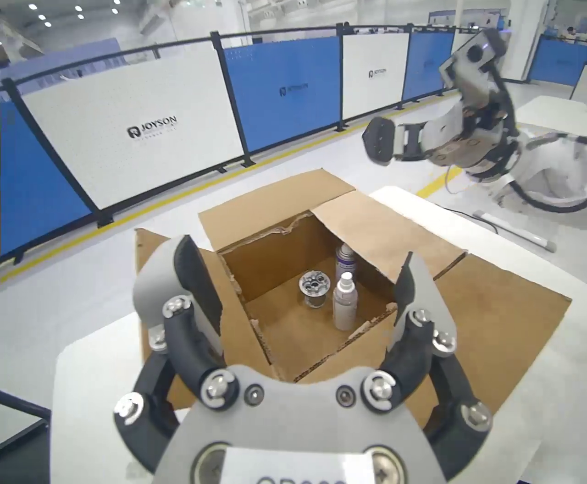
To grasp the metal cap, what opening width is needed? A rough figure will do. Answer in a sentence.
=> To fit around the metal cap, the fingers should spread 6 cm.
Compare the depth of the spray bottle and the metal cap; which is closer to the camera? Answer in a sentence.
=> Comparing how far the spray bottle and the metal cap are from the camera, the nearer is the spray bottle.
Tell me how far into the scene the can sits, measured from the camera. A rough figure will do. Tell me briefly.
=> The camera is separated from the can by 39 cm.
